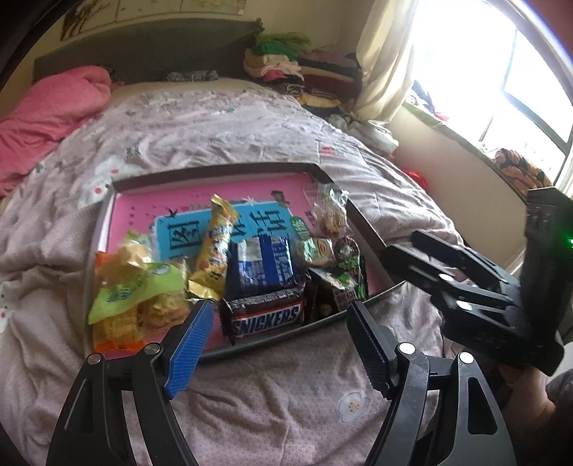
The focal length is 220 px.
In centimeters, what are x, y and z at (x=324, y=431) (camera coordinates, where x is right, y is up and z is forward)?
(3.4, -14.8, 12.8)

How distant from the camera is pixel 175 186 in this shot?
0.858ft

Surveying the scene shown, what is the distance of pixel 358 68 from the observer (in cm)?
135.9

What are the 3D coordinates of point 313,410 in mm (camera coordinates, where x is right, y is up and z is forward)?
(25, -133, 141)

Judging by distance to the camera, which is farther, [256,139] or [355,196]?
[256,139]

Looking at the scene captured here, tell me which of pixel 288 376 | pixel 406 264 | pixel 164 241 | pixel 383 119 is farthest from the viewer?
pixel 383 119

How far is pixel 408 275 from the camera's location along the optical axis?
129 mm

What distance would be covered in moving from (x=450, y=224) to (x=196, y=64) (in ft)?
6.405

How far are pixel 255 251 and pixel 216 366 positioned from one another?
105mm

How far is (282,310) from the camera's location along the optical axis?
162mm

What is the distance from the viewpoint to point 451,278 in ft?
0.356

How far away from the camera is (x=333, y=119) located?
1.396 m

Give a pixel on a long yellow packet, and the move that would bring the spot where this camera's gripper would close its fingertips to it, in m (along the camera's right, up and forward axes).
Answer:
(215,247), offset (-0.058, 0.033, 0.055)

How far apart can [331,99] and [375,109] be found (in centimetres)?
36.1

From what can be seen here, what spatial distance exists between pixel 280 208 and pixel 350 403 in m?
0.234

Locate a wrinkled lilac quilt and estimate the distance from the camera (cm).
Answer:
(251,125), 52.4 cm

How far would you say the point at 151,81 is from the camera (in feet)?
3.725

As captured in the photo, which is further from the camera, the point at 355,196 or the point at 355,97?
the point at 355,97

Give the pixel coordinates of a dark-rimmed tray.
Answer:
(215, 168)

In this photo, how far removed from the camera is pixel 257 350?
0.509 ft

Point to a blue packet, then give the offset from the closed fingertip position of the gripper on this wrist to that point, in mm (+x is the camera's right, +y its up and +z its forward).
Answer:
(261, 267), offset (-17, 16, 58)

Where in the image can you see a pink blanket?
(49, 108)
